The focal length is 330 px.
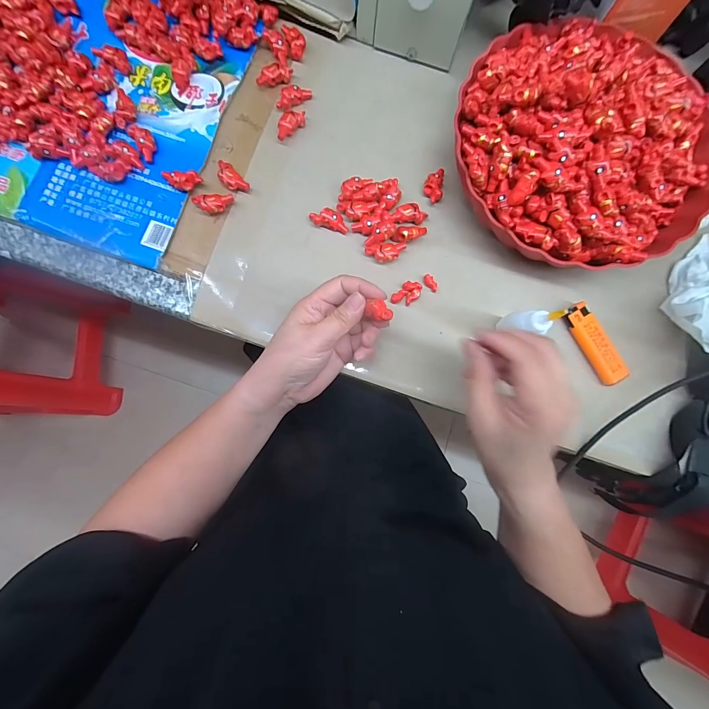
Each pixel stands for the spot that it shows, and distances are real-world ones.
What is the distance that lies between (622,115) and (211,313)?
39.1cm

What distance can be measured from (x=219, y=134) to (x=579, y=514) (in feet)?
4.507

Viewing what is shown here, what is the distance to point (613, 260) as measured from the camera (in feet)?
0.933

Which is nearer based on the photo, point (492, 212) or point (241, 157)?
point (492, 212)

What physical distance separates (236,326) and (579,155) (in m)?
0.328

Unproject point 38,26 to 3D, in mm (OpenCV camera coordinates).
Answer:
(-315, -326, 325)

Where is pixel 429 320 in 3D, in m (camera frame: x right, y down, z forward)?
(0.073, -0.033, 0.316)

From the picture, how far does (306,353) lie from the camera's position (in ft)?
0.833

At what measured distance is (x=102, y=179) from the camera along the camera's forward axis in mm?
316

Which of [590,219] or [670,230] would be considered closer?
[590,219]

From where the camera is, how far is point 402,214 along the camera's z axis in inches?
12.54

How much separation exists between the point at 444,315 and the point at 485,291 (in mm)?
48

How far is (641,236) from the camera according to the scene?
0.292m

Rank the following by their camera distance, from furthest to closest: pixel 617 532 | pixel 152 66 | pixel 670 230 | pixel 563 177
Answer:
pixel 617 532 > pixel 152 66 > pixel 670 230 > pixel 563 177

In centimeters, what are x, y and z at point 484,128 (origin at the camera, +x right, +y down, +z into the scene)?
(11.3, -19.7, 28.4)

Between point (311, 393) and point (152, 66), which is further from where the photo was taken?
point (152, 66)

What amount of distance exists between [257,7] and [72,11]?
192 millimetres

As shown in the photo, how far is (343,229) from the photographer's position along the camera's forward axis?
1.056ft

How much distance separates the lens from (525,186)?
0.259 m

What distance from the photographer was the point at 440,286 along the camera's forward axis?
0.321 metres

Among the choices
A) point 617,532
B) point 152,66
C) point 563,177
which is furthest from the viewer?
point 617,532

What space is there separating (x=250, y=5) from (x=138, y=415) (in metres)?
1.150

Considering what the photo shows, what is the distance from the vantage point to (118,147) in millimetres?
314
